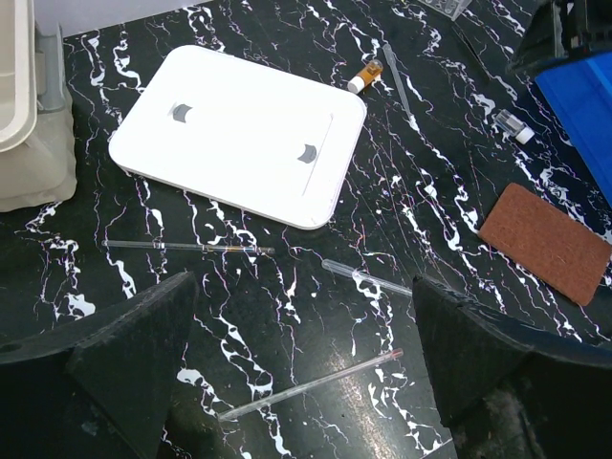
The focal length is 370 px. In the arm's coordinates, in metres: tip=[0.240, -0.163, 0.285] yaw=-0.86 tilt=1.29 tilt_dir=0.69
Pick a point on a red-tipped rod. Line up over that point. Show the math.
Red-tipped rod: pixel (313, 384)
Where the gripper would land: (285, 356)
Offset right in the image ≈ 0.030 m
Offset up in the image ≈ -0.028 m
Image right, in the arm's axes = (cos(yaw), sin(yaw)) = (cos(-0.86), sin(-0.86)) = (0.652, -0.758)
Image up, in the arm's axes = (-sin(yaw), cos(yaw)) = (0.758, 0.652)
Move = offset right * image right + offset up * image up = 0.030 * (0.652, -0.758) + (-0.028) * (0.758, 0.652) = (-0.002, -0.041) m
Goal = tip + move = (0.240, -0.163) + (-0.002, -0.041) = (0.238, -0.204) m
Distance to move = sqrt((-0.002)^2 + (-0.041)^2) = 0.041 m
Lined up before moving (within 0.02 m)? 0.041 >= 0.02, so no
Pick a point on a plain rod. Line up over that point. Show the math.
Plain rod: pixel (186, 247)
Where the gripper would land: (285, 356)
Offset right in the image ≈ -0.120 m
Offset up in the image ≈ 0.120 m
Image right, in the arm's axes = (cos(yaw), sin(yaw)) = (cos(-0.86), sin(-0.86)) = (0.652, -0.758)
Image up, in the arm's axes = (-sin(yaw), cos(yaw)) = (0.758, 0.652)
Move = offset right * image right + offset up * image up = -0.120 * (0.652, -0.758) + 0.120 * (0.758, 0.652) = (0.013, 0.169) m
Goal = tip + move = (0.240, -0.163) + (0.013, 0.169) = (0.253, 0.006) m
Distance to move = sqrt(0.013^2 + 0.169^2) = 0.169 m
Lined up before moving (within 0.02 m)? 0.169 >= 0.02, so no
